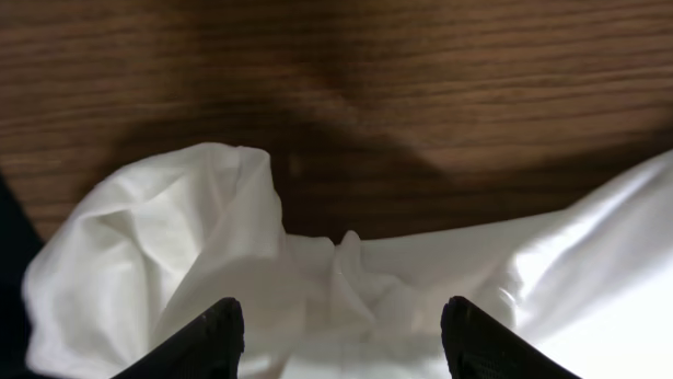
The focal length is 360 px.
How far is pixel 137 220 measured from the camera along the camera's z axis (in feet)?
0.461

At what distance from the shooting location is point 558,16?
0.152 metres

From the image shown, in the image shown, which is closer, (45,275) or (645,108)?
(45,275)

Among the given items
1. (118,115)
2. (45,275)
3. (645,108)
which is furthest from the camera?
(645,108)

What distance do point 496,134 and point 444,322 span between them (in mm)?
102

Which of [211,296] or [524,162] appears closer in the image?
[211,296]

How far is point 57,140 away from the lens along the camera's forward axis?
0.479 feet

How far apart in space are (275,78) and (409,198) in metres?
0.080

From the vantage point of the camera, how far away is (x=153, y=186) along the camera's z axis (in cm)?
14.0

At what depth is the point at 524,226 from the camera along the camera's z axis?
168 millimetres

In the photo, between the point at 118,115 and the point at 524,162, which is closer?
the point at 118,115

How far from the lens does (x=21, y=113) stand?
14.2cm

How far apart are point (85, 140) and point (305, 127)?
90 mm

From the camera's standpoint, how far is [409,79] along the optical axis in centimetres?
15.3

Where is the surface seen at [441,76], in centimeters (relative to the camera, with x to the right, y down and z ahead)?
(4.6, -4.9, 15.4)

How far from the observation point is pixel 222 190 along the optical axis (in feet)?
0.480

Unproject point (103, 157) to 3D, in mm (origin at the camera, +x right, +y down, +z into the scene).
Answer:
(-97, -13, 149)

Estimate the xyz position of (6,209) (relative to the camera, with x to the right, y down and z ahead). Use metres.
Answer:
(-0.134, 0.008, 0.146)

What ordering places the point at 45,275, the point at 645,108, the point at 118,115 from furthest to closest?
1. the point at 645,108
2. the point at 118,115
3. the point at 45,275

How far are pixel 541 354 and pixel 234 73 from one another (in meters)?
0.138

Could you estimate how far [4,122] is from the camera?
5.61 inches

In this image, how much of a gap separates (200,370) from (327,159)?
0.339 feet

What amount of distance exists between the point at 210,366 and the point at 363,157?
0.106 metres
